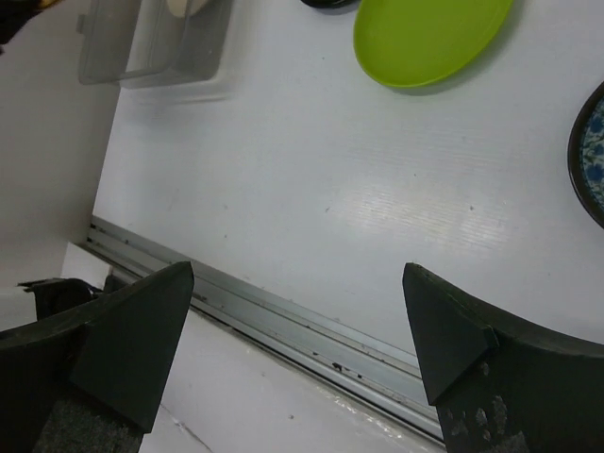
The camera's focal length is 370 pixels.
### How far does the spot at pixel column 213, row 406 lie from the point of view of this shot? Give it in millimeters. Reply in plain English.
It's roughly 457mm from the lens.

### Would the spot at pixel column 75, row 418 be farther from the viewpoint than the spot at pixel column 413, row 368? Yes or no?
No.

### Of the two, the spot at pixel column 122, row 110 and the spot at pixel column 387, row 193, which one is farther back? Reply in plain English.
That would be the spot at pixel column 122, row 110.

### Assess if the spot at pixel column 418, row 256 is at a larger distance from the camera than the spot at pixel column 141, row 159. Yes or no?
No.

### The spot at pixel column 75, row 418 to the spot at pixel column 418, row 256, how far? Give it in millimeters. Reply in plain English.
About 295mm, straight-line.

